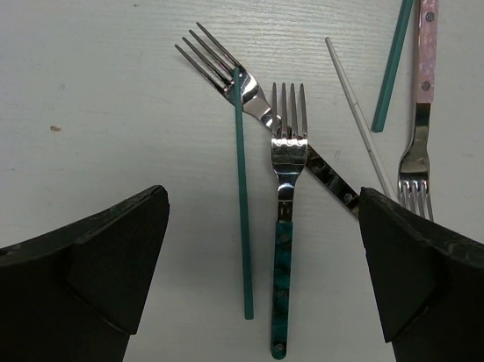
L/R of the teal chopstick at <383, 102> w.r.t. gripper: Right.
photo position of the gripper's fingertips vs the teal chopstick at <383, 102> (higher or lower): Lower.
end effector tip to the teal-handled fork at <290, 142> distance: 9 cm.
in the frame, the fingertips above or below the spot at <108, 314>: Above.
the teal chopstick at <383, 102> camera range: 25 cm.
